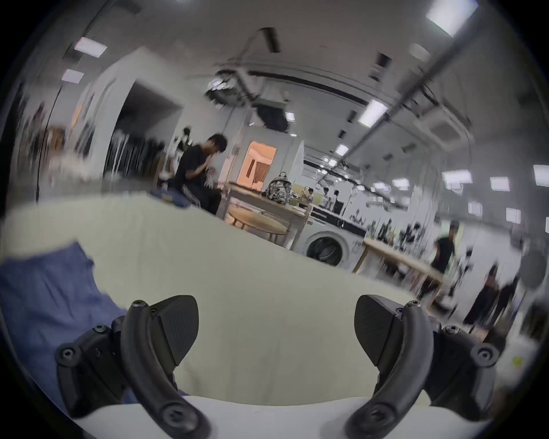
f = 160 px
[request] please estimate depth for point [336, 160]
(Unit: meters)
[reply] Approx. 7.909 meters
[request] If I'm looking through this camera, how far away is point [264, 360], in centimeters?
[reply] Approx. 25.5 centimeters
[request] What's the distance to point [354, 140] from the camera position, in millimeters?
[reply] Approx. 7397 millimeters
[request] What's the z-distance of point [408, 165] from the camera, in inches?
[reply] Approx. 235.4 inches
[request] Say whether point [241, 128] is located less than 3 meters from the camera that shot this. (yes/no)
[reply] No
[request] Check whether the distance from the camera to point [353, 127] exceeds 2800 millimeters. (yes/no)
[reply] Yes
